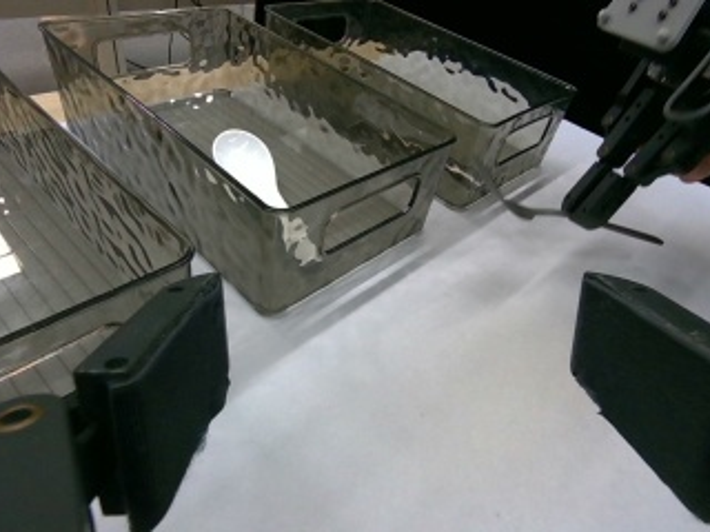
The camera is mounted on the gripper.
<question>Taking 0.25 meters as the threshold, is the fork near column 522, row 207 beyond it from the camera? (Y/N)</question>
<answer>Y</answer>
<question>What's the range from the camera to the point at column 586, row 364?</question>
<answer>about 0.091 meters</answer>
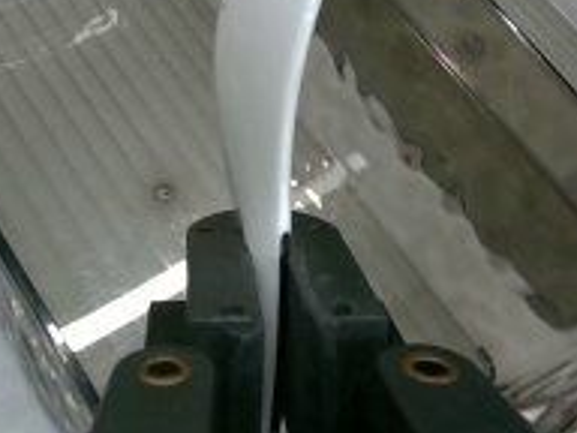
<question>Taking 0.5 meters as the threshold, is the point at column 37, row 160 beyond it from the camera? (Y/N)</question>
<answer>N</answer>
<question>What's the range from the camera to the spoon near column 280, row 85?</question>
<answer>about 0.098 meters</answer>
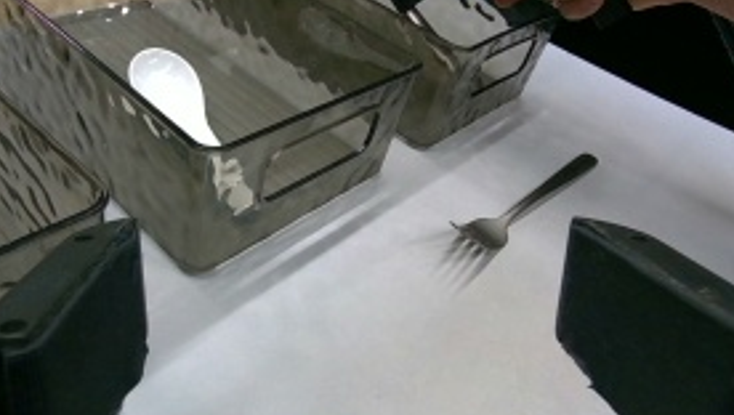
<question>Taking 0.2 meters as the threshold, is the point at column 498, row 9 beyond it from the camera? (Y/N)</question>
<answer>Y</answer>
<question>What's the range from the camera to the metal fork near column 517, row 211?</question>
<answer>about 0.370 meters</answer>
